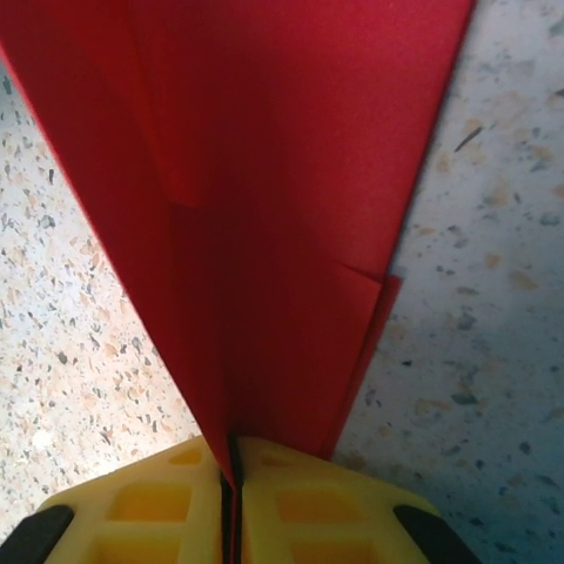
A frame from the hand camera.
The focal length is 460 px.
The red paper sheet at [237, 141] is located 61 mm from the end effector's fingertips.
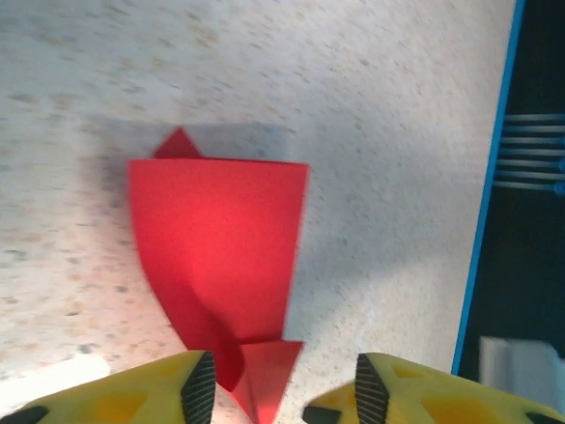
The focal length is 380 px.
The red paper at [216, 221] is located 90 mm from the end effector's fingertips.
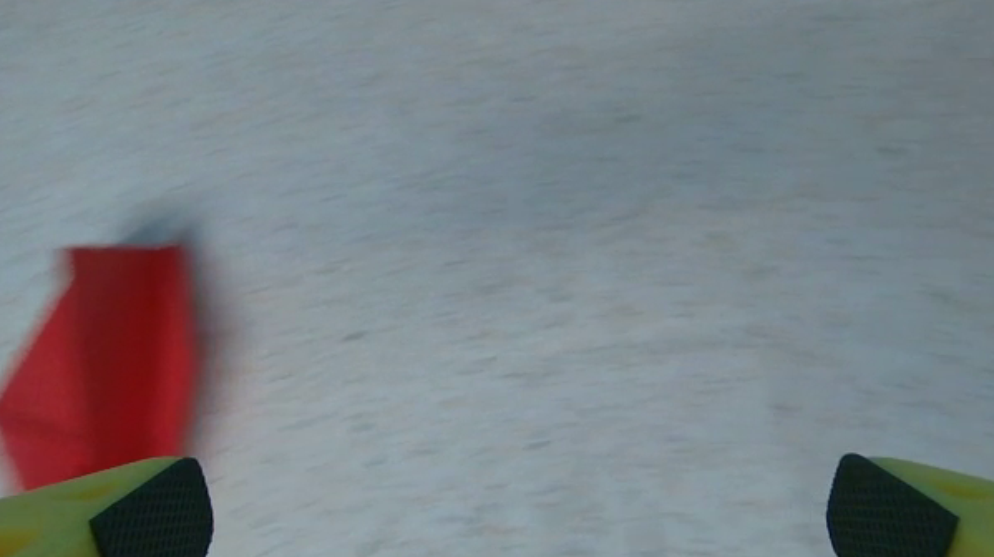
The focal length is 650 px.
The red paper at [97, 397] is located 275 mm from the end effector's fingertips.
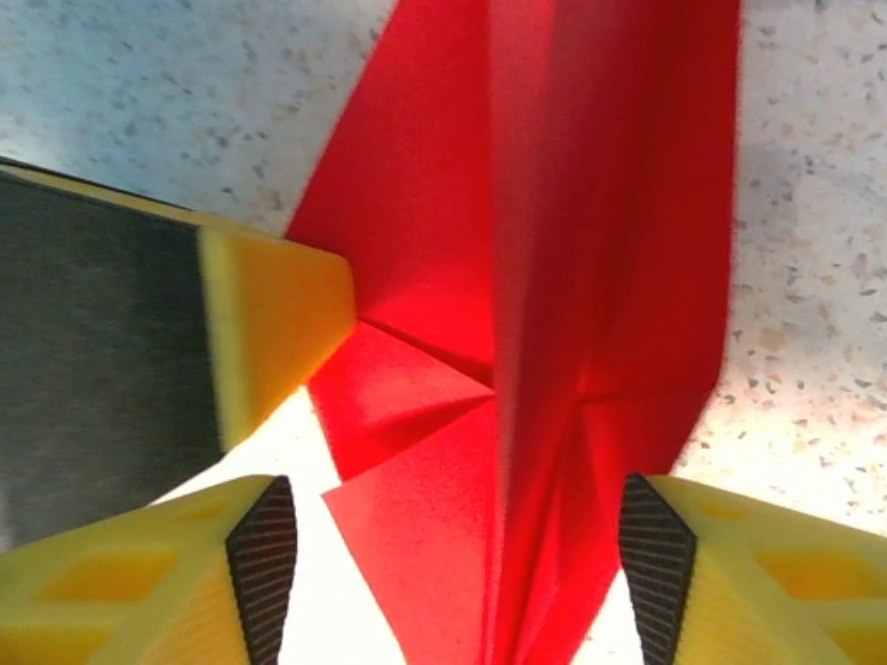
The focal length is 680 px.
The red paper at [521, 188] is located 60 mm from the end effector's fingertips.
